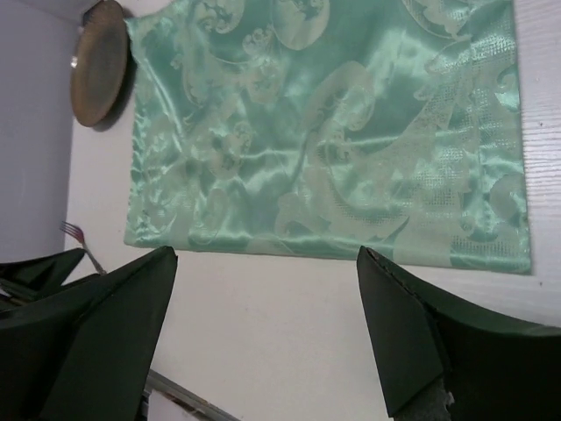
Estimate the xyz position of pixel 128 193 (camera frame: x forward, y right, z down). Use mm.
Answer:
(606, -270, -40)

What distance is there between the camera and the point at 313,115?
36.5 centimetres

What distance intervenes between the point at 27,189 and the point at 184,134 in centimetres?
50.4

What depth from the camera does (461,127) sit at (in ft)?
0.901

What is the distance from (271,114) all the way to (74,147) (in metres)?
0.593

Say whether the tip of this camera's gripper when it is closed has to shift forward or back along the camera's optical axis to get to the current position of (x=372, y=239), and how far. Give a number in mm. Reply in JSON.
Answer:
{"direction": "forward", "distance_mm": 168}

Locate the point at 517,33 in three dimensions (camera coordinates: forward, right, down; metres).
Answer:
(0.254, 0.177, -0.136)

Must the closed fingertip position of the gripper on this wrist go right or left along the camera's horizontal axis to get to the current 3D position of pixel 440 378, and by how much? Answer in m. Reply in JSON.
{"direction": "right", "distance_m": 0.041}

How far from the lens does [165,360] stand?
51.3 cm

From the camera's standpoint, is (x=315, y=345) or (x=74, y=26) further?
(x=74, y=26)

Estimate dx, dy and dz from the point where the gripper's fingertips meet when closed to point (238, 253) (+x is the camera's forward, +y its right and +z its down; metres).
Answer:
(0.273, -0.045, 0.029)

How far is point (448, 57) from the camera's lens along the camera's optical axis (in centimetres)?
28.3

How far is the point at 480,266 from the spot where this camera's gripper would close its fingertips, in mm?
196

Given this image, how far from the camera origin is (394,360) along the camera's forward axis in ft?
0.338

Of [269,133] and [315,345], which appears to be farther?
[269,133]

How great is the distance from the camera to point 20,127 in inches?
29.69

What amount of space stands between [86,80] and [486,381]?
2.837ft

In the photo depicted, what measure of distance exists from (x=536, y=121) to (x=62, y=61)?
96.3 centimetres

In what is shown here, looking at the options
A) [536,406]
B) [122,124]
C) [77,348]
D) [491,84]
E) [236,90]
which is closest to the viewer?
[536,406]

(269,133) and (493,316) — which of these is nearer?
(493,316)

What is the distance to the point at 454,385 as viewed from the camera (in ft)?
0.225

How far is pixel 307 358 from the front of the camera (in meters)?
0.355

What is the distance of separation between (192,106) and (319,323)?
34.8 cm

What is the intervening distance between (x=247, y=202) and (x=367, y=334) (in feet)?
0.663

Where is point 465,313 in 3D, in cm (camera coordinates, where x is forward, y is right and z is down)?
(7.8, 4.2, 2.2)

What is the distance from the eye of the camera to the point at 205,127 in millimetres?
476

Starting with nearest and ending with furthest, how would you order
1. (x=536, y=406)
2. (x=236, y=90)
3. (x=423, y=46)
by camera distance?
(x=536, y=406) < (x=423, y=46) < (x=236, y=90)
